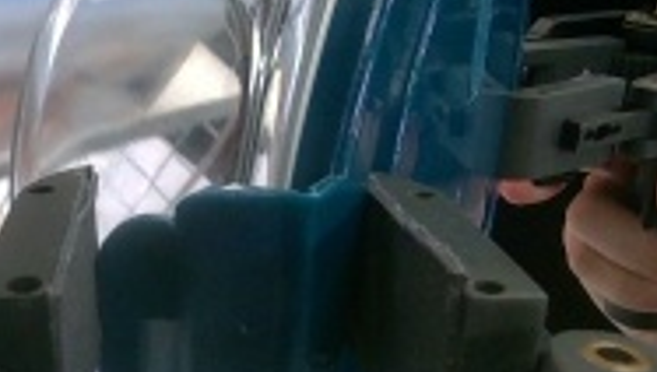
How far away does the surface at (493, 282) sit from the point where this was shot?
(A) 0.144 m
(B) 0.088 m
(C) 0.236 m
(B) 0.088 m
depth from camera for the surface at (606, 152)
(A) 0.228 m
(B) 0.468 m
(A) 0.228 m
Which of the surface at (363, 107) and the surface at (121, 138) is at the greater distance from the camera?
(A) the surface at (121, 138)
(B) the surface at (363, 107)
(A) the surface at (121, 138)
